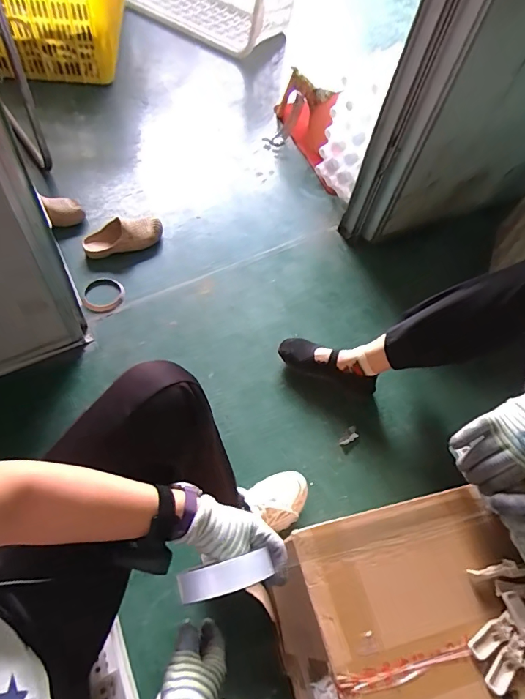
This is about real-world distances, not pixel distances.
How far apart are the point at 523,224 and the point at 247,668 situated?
1324mm

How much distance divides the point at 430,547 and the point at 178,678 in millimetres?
358

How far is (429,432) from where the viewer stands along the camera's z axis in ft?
3.366

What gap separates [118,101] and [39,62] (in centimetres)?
55.5

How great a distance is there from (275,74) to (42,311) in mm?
1667

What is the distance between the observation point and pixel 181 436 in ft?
1.893

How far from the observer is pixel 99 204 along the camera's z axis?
1.430 m

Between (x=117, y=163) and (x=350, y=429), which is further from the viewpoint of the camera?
(x=117, y=163)

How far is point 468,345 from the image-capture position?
0.882m

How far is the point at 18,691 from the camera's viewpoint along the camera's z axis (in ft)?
1.148

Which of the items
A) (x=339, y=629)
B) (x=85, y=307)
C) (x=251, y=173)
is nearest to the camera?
(x=339, y=629)

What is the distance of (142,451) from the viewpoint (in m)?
0.563

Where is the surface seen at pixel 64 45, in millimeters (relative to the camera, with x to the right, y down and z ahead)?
(-840, -1277, 1795)

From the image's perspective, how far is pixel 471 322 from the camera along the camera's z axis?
0.855 metres

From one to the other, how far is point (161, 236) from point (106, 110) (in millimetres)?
804

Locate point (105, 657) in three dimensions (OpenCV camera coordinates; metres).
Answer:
(-0.230, 0.450, 0.595)

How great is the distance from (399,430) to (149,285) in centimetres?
78.1

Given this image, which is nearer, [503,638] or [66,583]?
[66,583]

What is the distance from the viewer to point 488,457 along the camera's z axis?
1.858 feet

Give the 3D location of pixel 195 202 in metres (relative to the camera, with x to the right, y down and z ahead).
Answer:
(-0.228, -0.489, 1.428)

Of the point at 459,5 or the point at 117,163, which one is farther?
the point at 117,163

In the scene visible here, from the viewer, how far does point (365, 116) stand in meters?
1.224

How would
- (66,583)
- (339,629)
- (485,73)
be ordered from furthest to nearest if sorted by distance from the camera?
1. (485,73)
2. (339,629)
3. (66,583)
